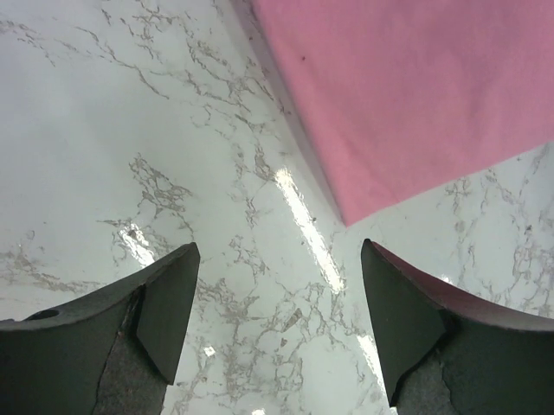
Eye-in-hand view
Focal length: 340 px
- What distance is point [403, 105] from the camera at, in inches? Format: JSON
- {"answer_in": 10.5}
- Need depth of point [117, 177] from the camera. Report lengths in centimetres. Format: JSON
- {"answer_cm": 24.2}
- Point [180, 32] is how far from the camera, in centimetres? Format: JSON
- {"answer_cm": 23.9}
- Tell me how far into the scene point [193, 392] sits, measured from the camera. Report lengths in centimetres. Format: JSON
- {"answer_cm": 28.6}
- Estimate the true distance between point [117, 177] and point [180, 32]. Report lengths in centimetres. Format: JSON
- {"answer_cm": 11.3}
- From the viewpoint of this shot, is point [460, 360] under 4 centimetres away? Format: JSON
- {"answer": false}
